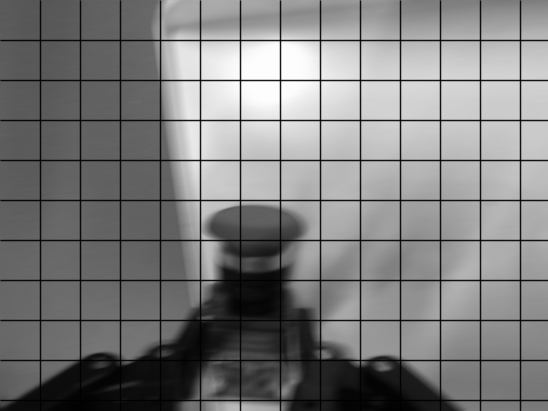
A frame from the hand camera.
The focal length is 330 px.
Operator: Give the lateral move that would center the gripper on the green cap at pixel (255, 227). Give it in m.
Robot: 0.002m to the right
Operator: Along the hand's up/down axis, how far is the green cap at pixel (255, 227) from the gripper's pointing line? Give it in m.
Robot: 0.053m up
